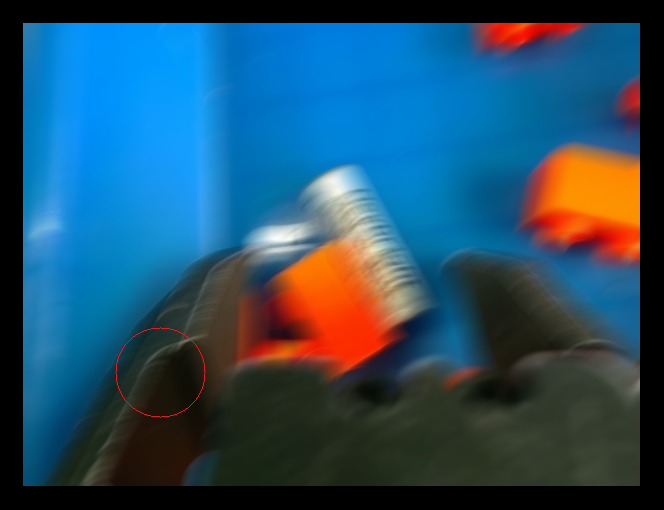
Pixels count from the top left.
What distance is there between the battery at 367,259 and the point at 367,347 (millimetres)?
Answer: 27 millimetres
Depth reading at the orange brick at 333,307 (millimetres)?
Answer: 108 millimetres
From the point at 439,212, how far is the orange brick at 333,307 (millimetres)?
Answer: 48 millimetres
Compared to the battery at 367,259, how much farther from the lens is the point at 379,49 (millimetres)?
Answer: 26 millimetres
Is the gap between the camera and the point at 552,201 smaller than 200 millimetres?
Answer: Yes
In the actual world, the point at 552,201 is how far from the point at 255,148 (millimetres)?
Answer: 97 millimetres
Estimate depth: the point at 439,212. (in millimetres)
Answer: 125 millimetres
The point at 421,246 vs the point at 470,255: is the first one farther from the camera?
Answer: Yes
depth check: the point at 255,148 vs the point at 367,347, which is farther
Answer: The point at 255,148
